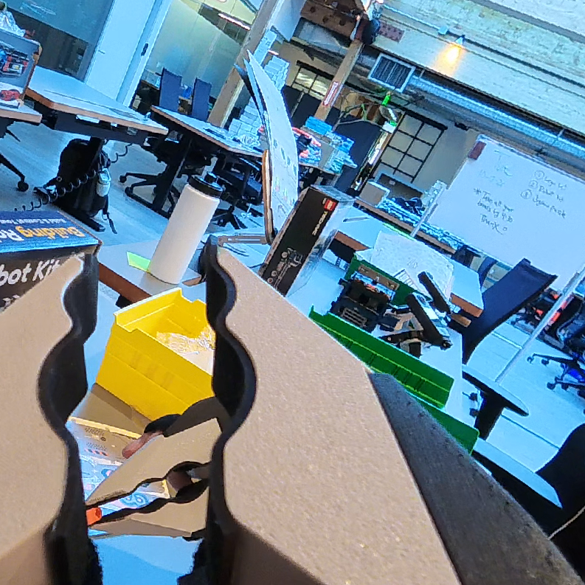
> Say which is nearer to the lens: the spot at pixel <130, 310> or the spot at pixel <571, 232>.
the spot at pixel <130, 310>
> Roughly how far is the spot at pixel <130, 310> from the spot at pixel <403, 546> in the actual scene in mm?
692 millimeters
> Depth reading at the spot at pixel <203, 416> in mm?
384 millimeters
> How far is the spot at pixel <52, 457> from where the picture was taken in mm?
74 millimeters
